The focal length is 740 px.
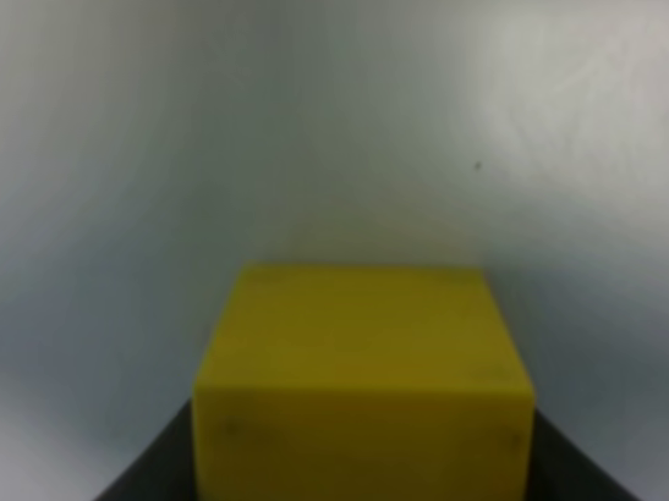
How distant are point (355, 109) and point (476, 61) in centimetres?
1.9

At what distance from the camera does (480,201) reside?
4.55 inches

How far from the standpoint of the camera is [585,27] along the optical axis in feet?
0.343

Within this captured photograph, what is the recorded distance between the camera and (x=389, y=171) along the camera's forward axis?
0.115 metres

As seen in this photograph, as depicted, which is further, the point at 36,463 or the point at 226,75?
the point at 36,463

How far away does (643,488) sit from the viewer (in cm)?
13.3

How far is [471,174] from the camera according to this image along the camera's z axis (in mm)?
114

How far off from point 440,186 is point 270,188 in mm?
26

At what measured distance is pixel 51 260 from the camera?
0.408ft

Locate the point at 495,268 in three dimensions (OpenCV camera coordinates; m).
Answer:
(0.026, 0.003, 0.119)

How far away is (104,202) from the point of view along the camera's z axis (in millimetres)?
119

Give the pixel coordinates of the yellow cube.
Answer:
(365,398)

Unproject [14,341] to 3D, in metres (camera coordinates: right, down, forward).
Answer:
(-0.056, 0.016, 0.132)

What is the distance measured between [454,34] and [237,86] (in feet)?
0.107

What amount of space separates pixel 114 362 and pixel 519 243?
0.072 m

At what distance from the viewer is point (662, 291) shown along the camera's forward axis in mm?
119
